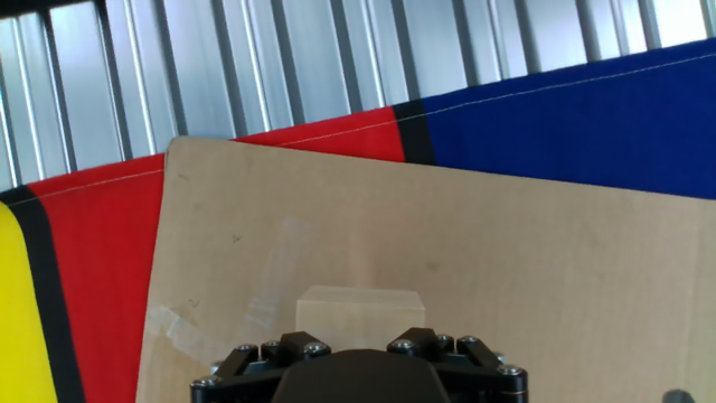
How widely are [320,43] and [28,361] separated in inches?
11.49

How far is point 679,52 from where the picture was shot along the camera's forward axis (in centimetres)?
33.8

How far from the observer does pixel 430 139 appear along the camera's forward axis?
340 mm

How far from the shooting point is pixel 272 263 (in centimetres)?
33.8

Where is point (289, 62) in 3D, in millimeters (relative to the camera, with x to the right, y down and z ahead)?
(-50, -99, 343)

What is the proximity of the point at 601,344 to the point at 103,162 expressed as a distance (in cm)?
35.4

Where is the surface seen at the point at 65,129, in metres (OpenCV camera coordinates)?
(-0.202, -0.054, 0.345)

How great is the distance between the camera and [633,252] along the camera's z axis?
335mm

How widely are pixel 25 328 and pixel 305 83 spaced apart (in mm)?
252

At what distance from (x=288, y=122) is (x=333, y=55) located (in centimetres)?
5.5

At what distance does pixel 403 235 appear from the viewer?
337 millimetres

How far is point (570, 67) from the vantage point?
34.0 cm

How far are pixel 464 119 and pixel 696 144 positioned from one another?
0.507 feet

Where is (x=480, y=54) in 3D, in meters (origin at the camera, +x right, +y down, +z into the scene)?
(0.079, -0.104, 0.341)

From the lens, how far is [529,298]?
33.5 cm

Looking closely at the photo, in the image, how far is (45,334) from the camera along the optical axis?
342 millimetres

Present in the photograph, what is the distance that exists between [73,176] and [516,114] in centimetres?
30.2

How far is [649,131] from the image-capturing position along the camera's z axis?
33.8cm
